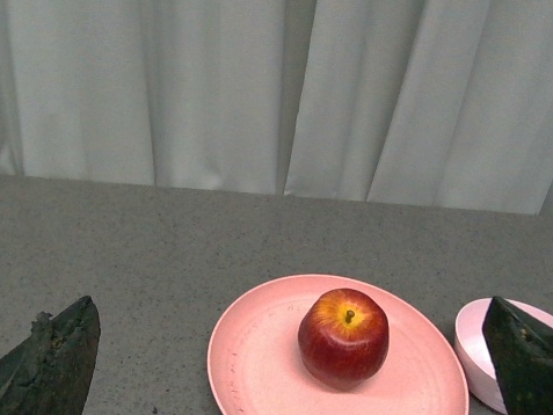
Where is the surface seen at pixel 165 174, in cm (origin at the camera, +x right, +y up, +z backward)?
(-17.5, 5.2, -71.9)

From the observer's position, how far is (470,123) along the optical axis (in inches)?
26.23

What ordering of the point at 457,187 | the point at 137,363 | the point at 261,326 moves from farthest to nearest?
the point at 457,187 > the point at 261,326 > the point at 137,363

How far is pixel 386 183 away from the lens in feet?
2.329

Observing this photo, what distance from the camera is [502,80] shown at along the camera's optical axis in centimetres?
63.1

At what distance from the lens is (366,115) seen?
66.2 centimetres

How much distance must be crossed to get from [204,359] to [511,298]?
0.372 metres

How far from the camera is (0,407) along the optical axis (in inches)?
2.47

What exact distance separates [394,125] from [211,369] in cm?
41.8

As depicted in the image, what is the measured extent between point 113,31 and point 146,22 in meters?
0.045

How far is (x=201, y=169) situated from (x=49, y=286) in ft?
0.954

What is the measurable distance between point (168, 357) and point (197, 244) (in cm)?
18.9

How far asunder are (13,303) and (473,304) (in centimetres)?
48.2

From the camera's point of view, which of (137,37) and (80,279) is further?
(137,37)

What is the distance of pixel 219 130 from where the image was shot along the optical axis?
0.670 meters

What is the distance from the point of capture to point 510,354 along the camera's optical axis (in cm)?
9.2

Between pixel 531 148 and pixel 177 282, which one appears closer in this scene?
pixel 177 282

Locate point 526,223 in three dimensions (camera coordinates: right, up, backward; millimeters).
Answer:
(375, -24, -719)

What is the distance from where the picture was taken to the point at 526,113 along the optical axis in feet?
2.145

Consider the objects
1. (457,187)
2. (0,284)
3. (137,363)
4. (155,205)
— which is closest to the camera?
(137,363)

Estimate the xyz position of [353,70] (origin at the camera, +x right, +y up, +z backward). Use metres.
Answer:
(0.098, 0.178, -0.617)

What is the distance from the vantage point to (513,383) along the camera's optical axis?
0.091 m
